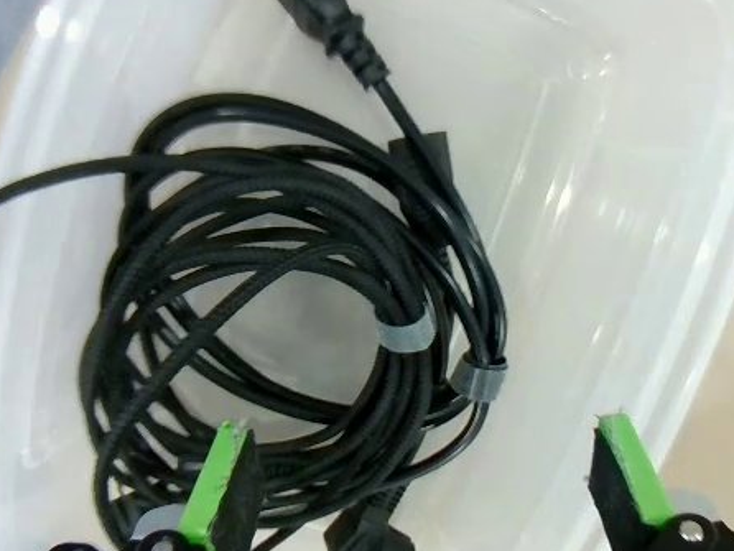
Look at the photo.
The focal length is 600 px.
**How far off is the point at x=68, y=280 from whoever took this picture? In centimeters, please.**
Approx. 19.7 centimeters.

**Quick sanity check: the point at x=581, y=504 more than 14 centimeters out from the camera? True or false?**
True.

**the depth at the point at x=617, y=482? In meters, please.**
Approx. 0.111 meters.

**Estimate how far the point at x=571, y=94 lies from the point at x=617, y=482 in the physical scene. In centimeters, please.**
Approx. 19.3 centimeters.

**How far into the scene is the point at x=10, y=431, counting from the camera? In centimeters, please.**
Approx. 17.4 centimeters.

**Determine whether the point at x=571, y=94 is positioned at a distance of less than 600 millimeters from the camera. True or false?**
True.

